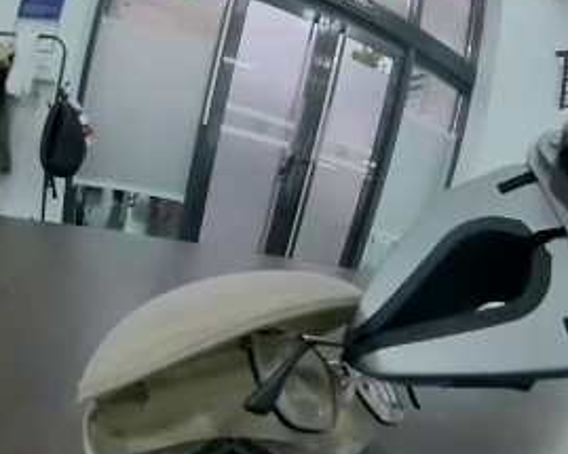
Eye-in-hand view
the point at 216,159 depth ... 2.4 metres.
the point at 58,43 depth (from camera) ... 1.5 metres.
viewer distance to the point at 448,20 ... 3.0 metres.
